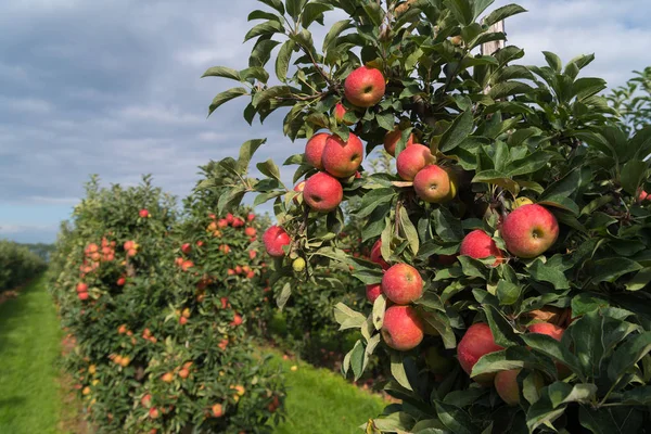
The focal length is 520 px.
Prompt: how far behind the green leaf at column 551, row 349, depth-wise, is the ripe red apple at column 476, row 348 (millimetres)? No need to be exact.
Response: 125 mm

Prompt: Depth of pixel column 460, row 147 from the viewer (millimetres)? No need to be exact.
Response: 836 mm

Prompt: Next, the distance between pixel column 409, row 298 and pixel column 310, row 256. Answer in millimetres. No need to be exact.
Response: 267 mm

